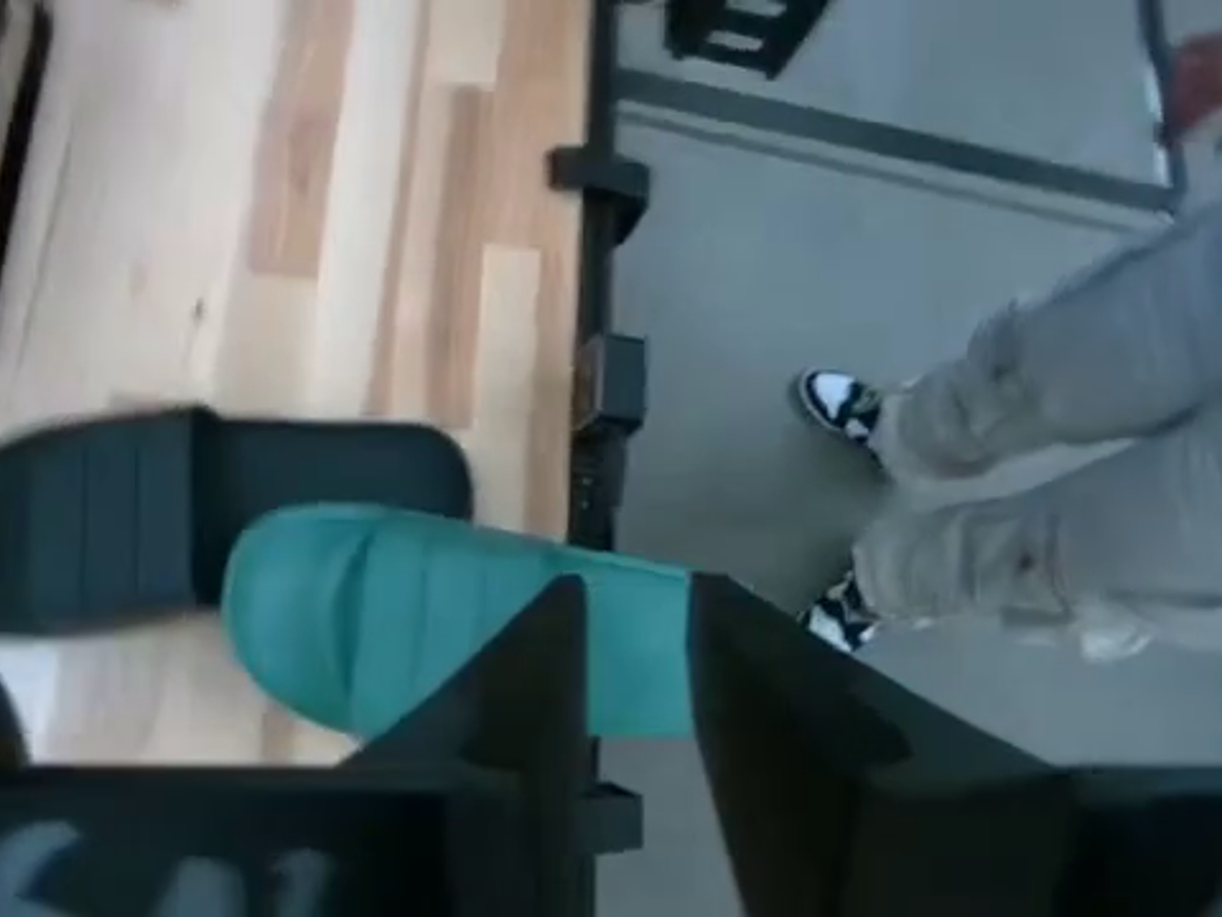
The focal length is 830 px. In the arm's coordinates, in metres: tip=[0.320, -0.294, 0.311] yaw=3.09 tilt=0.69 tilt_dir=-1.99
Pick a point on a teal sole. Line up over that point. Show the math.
Teal sole: pixel (416, 620)
Going straight down, the gripper lands at: (409, 680)
Error right in the image: about -0.004 m
Error up in the image: about 0.023 m
Image right, in the arm's axes = (cos(yaw), sin(yaw)) = (cos(3.09), sin(3.09)) = (-0.999, 0.052)
Image up, in the arm's axes = (-sin(yaw), cos(yaw)) = (-0.052, -0.999)
Move = error right * image right + error up * image up = -0.004 * (-0.999, 0.052) + 0.023 * (-0.052, -0.999) = (0.003, -0.023) m
New position = tip + move = (0.320, -0.294) + (0.003, -0.023) = (0.323, -0.317) m
Length of the move = sqrt(0.003^2 + (-0.023)^2) = 0.023 m
Lined up already (within 0.02 m)? 0.023 >= 0.02, so no
